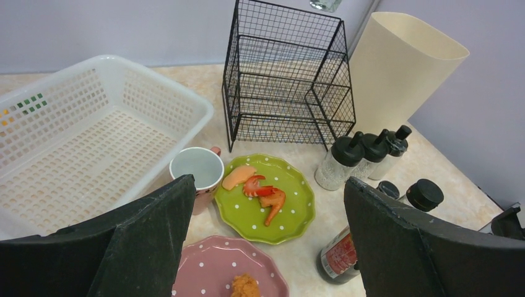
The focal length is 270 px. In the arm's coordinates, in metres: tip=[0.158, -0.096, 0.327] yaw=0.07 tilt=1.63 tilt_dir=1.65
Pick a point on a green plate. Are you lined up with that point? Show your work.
Green plate: pixel (292, 213)
Spot straight below the gripper: below the image
Offset right in the image ~ 0.127 m
Offset up in the image ~ 0.174 m
Image right, in the arm's axes = (cos(yaw), sin(yaw)) = (cos(0.07), sin(0.07)) = (0.998, 0.070)
Image up, in the arm's axes = (-sin(yaw), cos(yaw)) = (-0.070, 0.998)
Move = offset right * image right + offset up * image up = 0.127 * (0.998, 0.070) + 0.174 * (-0.070, 0.998) = (0.115, 0.183) m
Goal = tip + move = (0.158, -0.096) + (0.115, 0.183) = (0.273, 0.087) m
Distance to move = sqrt(0.115**2 + 0.183**2) = 0.216 m
Lined up (within 0.02 m)? 0.216 >= 0.02, so no
